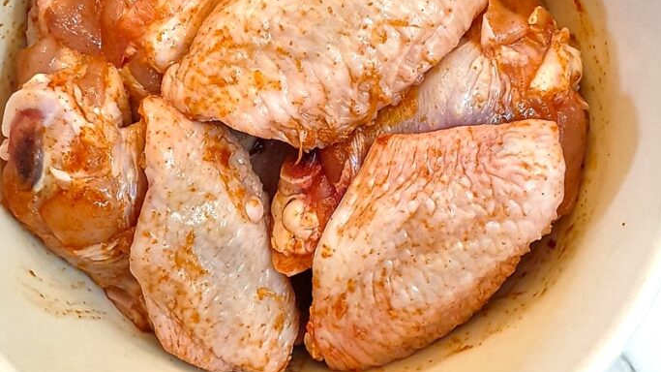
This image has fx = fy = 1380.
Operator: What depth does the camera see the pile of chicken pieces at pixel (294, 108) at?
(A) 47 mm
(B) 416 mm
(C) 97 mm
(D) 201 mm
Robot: (B)
